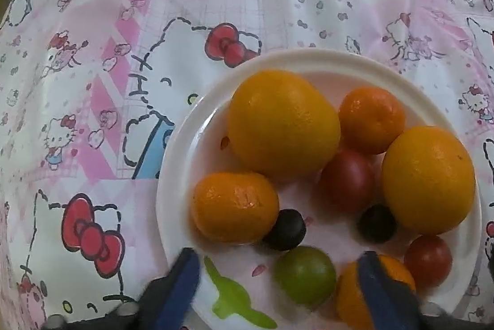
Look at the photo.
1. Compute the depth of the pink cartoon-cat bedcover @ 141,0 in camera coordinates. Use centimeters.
17.4 cm.
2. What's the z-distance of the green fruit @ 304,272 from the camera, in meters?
0.134 m.
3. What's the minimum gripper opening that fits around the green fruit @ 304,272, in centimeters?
2.9 cm.
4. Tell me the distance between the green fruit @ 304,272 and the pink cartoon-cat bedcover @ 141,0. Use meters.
0.242 m.
